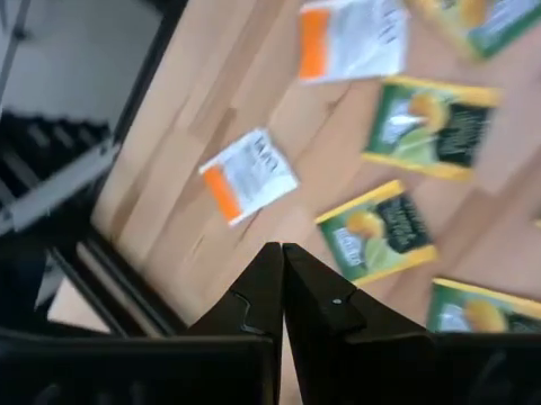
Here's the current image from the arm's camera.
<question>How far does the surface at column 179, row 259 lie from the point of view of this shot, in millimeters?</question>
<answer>387</answer>
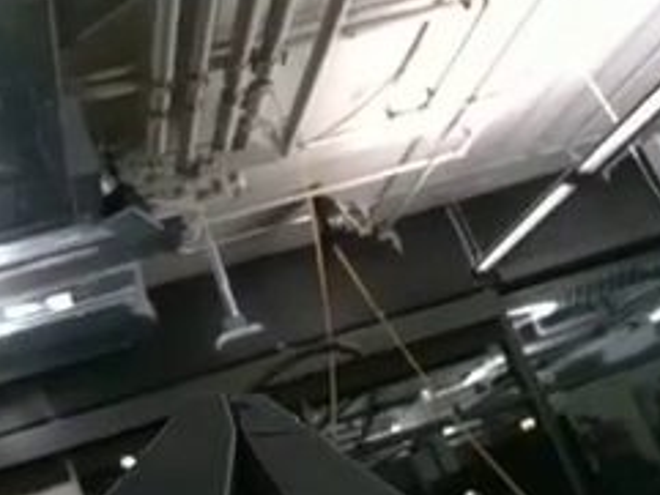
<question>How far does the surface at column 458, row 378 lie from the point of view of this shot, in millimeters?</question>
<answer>5127</answer>
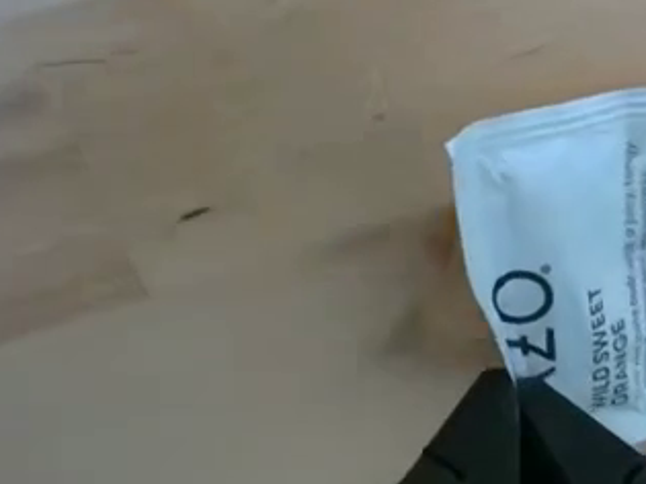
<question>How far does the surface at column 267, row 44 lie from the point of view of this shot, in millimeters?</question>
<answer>110</answer>
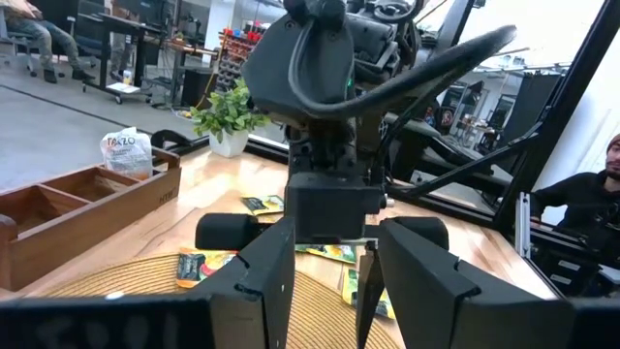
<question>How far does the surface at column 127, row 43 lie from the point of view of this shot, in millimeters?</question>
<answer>3619</answer>
